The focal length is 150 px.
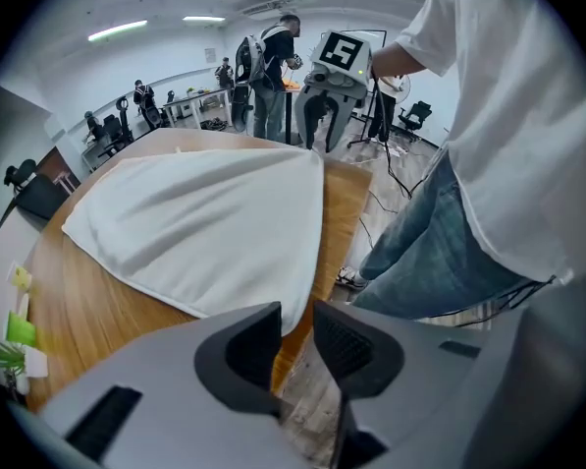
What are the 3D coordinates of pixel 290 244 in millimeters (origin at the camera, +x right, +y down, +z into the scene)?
(-3, 10, 155)

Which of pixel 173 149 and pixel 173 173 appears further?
pixel 173 149

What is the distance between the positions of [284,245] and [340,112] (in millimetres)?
232

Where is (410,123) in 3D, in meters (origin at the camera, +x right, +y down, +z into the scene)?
(2.703, -2.549, 2.316)

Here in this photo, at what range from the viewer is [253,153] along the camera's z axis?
250 mm

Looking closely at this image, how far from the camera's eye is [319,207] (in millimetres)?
185

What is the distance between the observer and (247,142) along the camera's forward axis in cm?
31.0

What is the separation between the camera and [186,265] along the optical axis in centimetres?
12.9

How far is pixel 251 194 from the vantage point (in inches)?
7.63

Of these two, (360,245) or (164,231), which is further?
(360,245)

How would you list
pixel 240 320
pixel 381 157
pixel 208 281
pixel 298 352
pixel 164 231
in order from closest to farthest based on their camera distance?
pixel 240 320 → pixel 298 352 → pixel 208 281 → pixel 164 231 → pixel 381 157

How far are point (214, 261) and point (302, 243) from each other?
0.302ft

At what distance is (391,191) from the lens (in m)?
1.419

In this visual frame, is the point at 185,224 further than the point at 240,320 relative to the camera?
Yes

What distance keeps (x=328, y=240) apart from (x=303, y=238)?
0.092 ft

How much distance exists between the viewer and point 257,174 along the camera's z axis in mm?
221

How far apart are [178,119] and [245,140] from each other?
5.668m

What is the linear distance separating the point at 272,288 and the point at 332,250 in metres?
0.074

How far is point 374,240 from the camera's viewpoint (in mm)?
1104

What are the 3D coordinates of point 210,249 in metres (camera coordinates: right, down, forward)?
(-0.086, 0.016, 0.142)

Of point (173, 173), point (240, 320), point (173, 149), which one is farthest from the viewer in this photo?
point (173, 149)

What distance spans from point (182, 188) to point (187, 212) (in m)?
0.063

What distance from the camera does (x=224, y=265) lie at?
13.6cm
